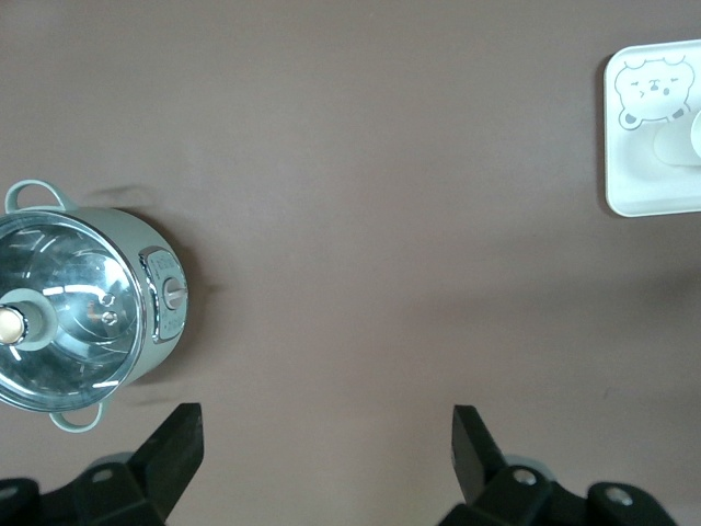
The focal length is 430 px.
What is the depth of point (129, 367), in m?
0.496
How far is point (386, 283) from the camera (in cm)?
60.9
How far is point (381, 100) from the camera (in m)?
0.579
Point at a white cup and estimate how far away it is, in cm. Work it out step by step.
Location: (677, 139)
Edges: (677, 119), (677, 164)
Size in pixels = 164 − 119 = 45 px
Physical size ≈ 5.9 cm
Distance = focal length × physical size ÷ size in pixels = 430 × 5.9 ÷ 45 = 56.4 cm
